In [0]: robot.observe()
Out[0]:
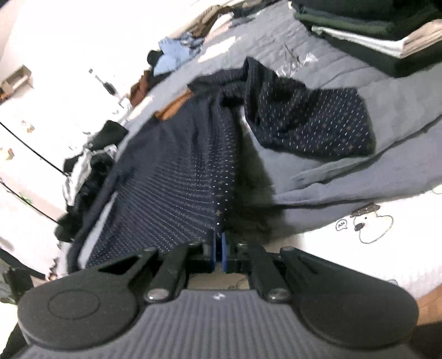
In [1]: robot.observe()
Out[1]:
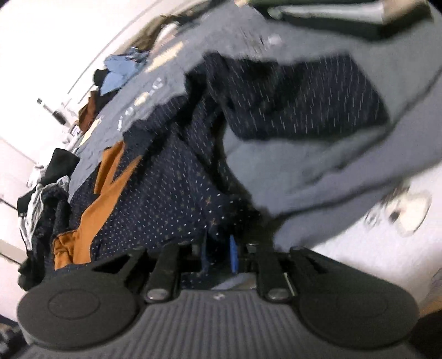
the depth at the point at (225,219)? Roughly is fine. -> ~13 centimetres
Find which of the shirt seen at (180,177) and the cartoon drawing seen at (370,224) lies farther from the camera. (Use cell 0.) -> The shirt
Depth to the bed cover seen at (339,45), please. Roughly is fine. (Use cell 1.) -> ~21 centimetres
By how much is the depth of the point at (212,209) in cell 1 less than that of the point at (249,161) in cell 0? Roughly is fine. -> 15 centimetres
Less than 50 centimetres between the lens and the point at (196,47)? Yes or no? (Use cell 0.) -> No
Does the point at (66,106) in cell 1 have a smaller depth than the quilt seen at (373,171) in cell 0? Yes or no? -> No
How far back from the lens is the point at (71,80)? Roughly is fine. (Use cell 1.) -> ~138 centimetres
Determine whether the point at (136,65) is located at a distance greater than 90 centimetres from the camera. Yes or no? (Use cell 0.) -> Yes
